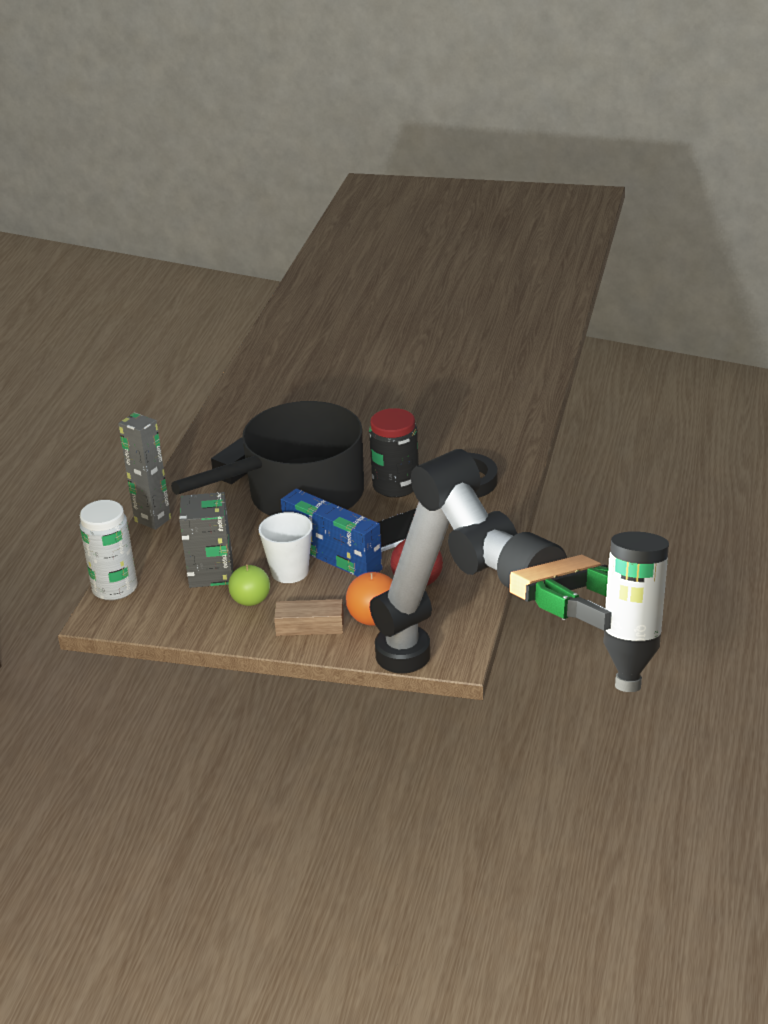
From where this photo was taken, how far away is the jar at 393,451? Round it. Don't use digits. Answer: two hundred sixty-nine centimetres
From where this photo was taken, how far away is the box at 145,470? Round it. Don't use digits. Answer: two hundred sixty-four centimetres
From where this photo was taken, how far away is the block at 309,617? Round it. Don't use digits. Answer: two hundred forty-four centimetres
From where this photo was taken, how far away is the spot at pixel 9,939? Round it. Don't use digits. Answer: three hundred fourteen centimetres
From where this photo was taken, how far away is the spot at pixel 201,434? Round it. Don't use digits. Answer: two hundred ninety-five centimetres
